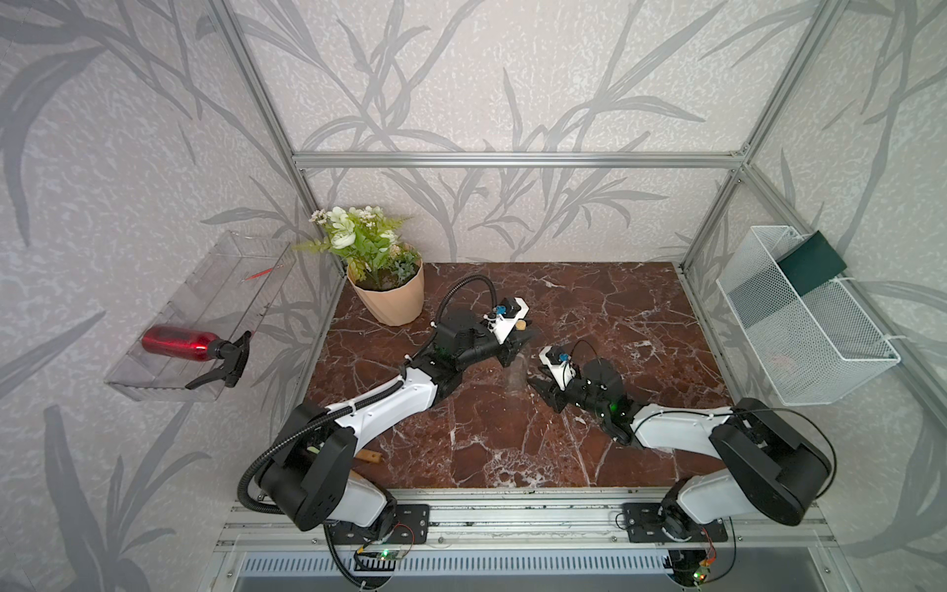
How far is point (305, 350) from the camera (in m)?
1.06
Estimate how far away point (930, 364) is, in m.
0.57
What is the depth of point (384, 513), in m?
0.65
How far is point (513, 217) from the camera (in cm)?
113.4
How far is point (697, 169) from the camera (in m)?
1.01
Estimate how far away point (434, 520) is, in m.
0.77
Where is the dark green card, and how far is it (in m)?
(809, 265), 0.734 m
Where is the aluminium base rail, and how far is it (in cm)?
(443, 520), 76.6 cm
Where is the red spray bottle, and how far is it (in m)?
(182, 342), 0.551 m
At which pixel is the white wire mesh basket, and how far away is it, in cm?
(826, 349), 61.0 cm
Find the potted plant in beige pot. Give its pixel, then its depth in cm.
(386, 275), 103.7 cm
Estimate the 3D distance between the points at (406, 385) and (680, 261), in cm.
107.5
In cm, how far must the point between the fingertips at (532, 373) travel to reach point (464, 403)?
19.9
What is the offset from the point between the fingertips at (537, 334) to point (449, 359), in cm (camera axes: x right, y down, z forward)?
-17.2, 3.2, -12.4
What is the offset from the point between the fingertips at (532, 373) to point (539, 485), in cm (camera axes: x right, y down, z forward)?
1.0, 23.5, -5.8
